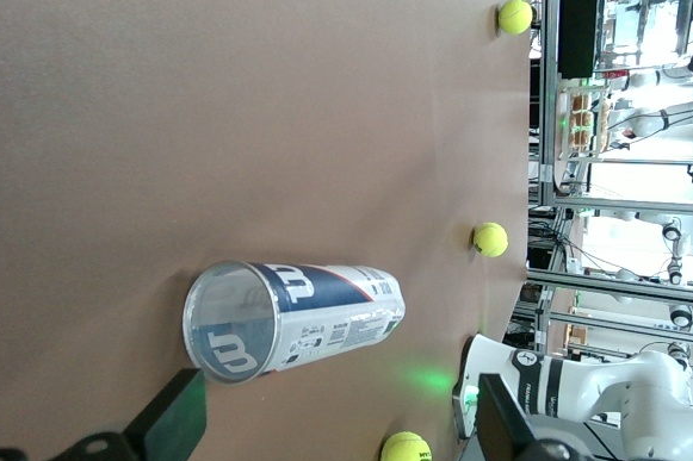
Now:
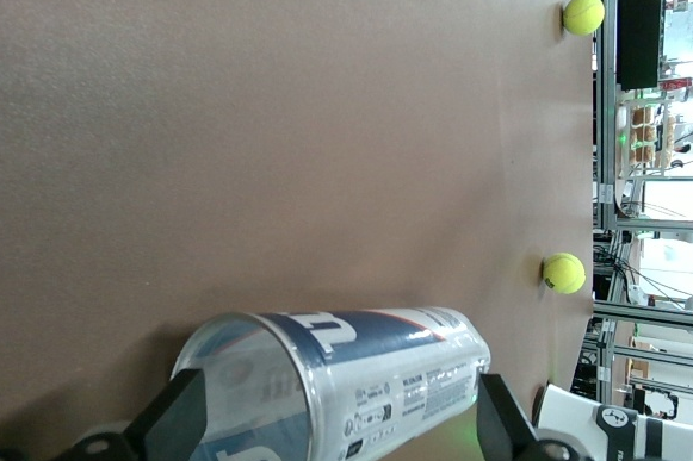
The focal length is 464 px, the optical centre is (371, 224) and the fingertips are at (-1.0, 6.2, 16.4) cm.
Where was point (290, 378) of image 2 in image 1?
[261, 300]
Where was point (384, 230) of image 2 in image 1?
[332, 200]
